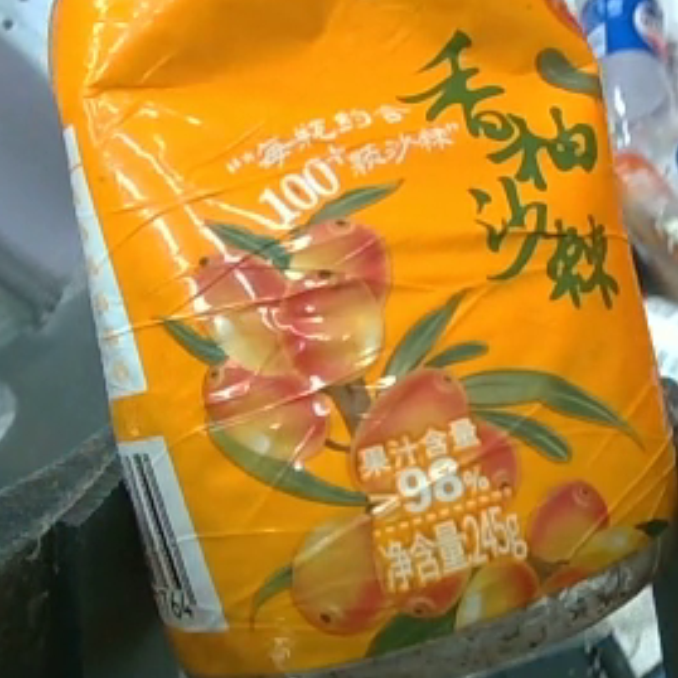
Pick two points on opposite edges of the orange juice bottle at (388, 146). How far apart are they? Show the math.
Actual size ≈ 5.6 cm
Edge pixels: (76, 209), (600, 104)
Size in pixels = √((600 - 76)² + (209 - 104)²) = 534 px
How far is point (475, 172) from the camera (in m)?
0.10
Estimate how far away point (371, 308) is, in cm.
9.2
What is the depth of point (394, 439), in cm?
9.1
